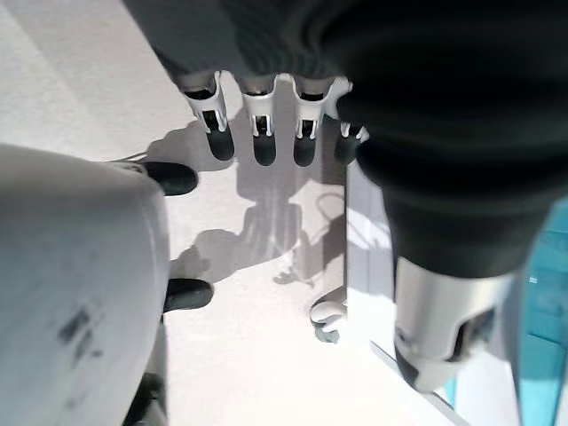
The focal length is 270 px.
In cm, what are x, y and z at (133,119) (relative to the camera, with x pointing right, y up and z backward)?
(-31.0, 25.0, -58.1)

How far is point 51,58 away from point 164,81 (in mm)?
201

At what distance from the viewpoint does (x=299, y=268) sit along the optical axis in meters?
0.760

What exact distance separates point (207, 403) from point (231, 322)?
0.760 ft

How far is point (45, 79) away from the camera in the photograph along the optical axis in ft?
1.706

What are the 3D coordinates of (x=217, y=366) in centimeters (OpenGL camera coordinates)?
(-16.5, -35.0, -73.5)

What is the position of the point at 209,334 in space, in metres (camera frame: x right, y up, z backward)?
(-0.182, -0.256, -0.713)

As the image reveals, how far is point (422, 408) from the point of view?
53.8cm

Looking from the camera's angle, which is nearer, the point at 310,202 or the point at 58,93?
the point at 58,93

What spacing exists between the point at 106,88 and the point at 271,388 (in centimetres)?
85.6

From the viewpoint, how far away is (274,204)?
0.706 metres

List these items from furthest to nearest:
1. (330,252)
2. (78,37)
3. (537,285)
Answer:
(330,252) > (78,37) > (537,285)

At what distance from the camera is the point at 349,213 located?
60.6 cm

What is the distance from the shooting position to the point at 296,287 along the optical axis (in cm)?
76.9

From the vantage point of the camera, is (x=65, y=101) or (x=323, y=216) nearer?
(x=65, y=101)

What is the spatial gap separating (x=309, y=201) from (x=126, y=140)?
446 mm

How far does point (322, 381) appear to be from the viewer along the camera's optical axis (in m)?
0.862

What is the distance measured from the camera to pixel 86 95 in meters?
0.546

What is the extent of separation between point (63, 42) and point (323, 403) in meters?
1.127

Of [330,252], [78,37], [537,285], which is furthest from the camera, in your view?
[330,252]

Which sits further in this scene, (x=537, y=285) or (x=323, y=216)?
(x=323, y=216)

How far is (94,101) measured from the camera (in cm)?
55.3

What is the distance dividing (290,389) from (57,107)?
2.967 feet
